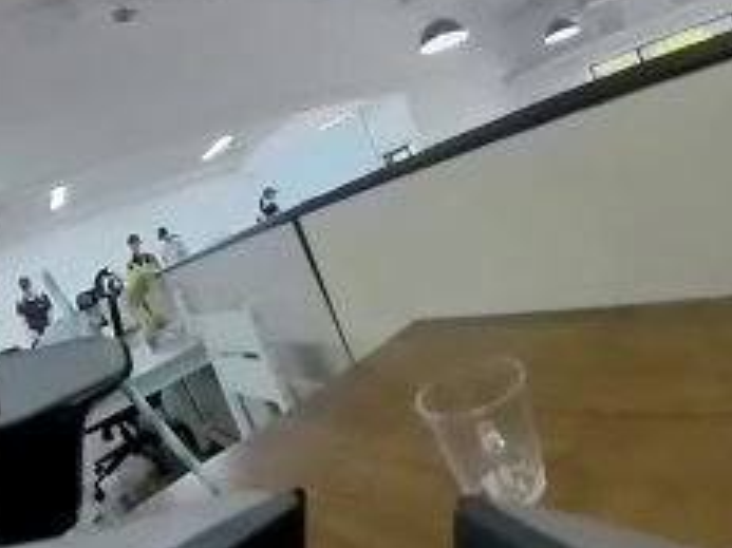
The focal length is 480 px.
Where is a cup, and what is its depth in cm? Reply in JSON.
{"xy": [480, 432], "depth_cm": 29.9}
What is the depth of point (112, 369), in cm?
20.3
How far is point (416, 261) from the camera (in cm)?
84.7
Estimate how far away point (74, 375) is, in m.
0.190
